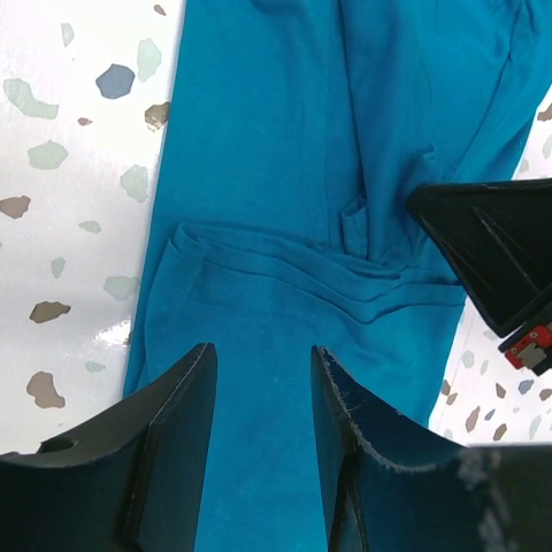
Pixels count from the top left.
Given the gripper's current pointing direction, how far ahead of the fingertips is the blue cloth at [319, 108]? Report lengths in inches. approximately 5.0 in
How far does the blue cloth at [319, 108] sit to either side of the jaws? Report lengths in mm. right 25 mm
